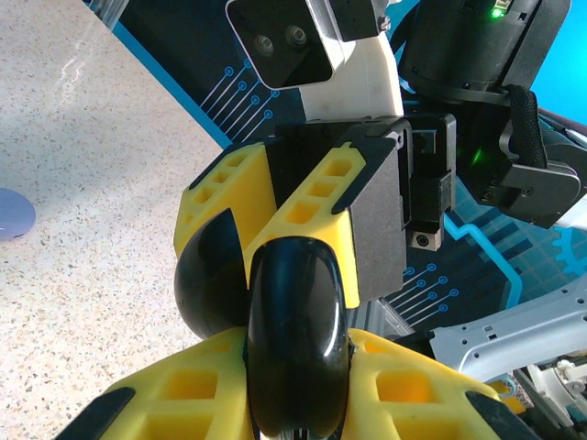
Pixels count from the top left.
Report the point-to-point distance between the open black charging case at (293, 339) and pixel (128, 262).
(A) 66.0 cm (B) 19.7 cm (C) 36.1 cm (D) 120.8 cm
Answer: C
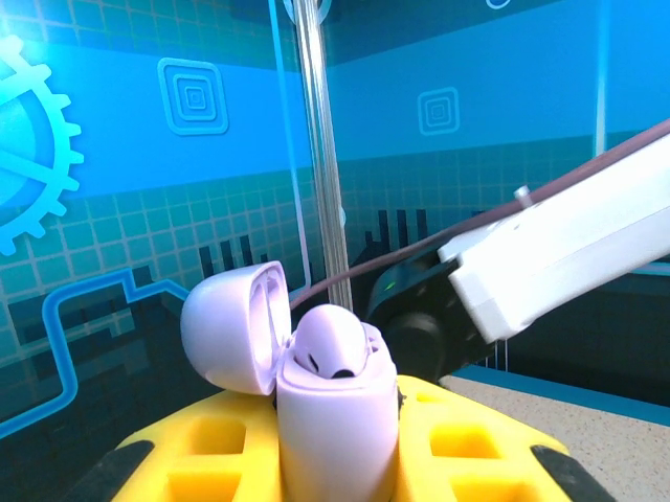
Report the point-to-point distance between the lavender charging case at (335, 429) and pixel (478, 276).
(A) 12.4 cm (B) 17.4 cm
Answer: B
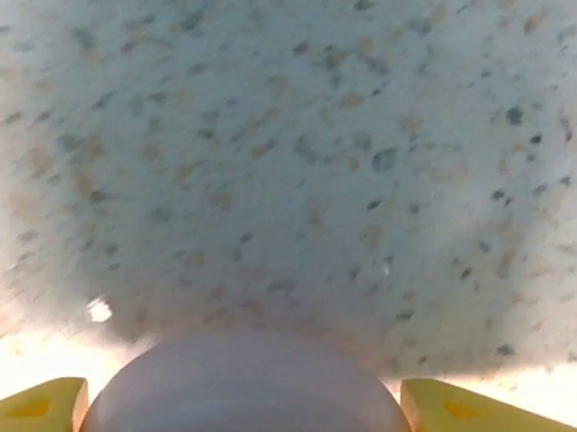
Report the point-to-point distance between pixel (223, 391) and pixel (385, 88).
(A) 8.0 cm (B) 4.4 cm
Answer: B
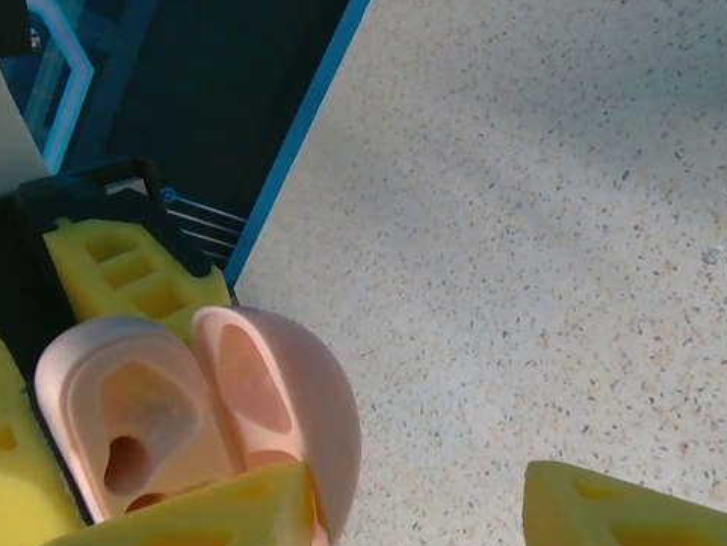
Report the point-to-point distance between the lid at (286, 392) and pixel (510, 15).
(A) 37.9 cm (B) 17.6 cm
Answer: A
